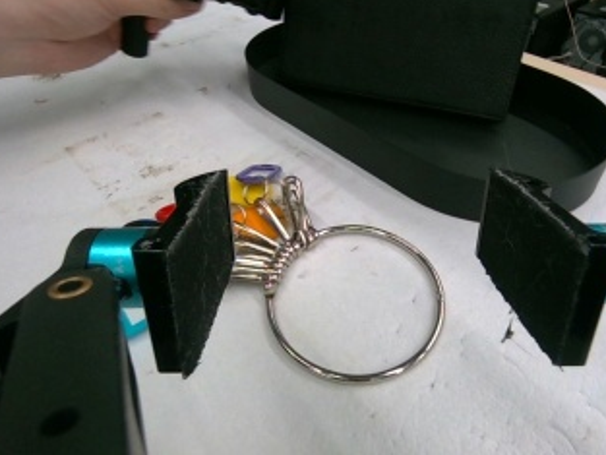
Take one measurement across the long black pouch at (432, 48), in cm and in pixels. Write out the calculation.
Real size ≈ 17.8 cm
Endpoints: (285, 37), (519, 55)
Size in the image = √((519 − 285)² + (55 − 37)²) = 235 px
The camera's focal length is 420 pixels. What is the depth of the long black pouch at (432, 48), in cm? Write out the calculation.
Distance = focal length × real size / size in the image = 420 × 17.8 / 235 = 31.8 cm
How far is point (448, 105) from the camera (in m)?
0.31
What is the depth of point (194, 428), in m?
0.16
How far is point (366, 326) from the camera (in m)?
0.19
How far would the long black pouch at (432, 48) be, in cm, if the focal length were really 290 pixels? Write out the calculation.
Distance = focal length × real size / size in the image = 290 × 17.8 / 235 = 22.0 cm
